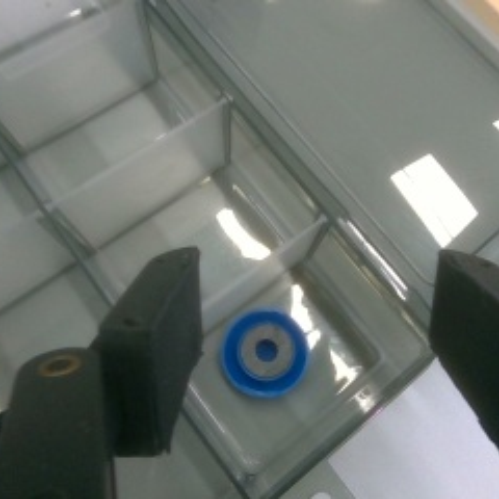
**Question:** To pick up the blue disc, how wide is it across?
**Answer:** 2.8cm, roughly.

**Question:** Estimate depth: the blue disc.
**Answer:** About 15.1cm from the camera.

